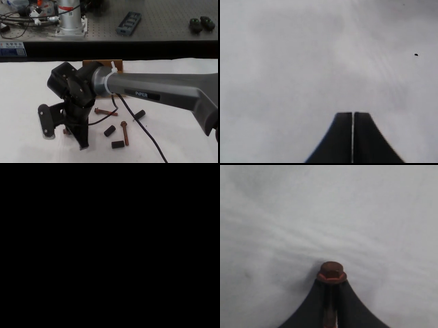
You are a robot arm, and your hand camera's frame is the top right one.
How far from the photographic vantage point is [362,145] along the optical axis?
3.58 inches

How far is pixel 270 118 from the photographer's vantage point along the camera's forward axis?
0.297 metres

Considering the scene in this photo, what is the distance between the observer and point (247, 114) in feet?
0.980

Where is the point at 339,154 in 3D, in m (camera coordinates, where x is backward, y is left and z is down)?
(-0.085, -0.003, 0.021)

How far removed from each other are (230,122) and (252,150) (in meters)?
0.036

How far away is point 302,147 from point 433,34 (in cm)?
19.3

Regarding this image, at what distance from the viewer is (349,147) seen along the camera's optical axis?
94 millimetres

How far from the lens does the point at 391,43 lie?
1.063ft

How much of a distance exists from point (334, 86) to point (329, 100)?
0.015m

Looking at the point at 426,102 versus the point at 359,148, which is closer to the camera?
the point at 359,148

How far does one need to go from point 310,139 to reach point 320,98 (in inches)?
1.61

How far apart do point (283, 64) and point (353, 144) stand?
0.734ft

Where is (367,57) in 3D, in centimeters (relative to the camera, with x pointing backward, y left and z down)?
(-31.7, -4.2, -2.6)

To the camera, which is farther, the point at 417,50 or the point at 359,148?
the point at 417,50

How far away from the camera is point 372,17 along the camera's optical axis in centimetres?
33.5

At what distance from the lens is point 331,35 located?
326 millimetres

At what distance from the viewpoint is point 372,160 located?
0.082 meters

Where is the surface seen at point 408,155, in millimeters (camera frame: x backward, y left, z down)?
(-283, -77, 71)

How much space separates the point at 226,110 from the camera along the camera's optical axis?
0.984 feet

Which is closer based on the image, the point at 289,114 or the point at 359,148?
the point at 359,148

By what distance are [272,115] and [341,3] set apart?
0.152 m
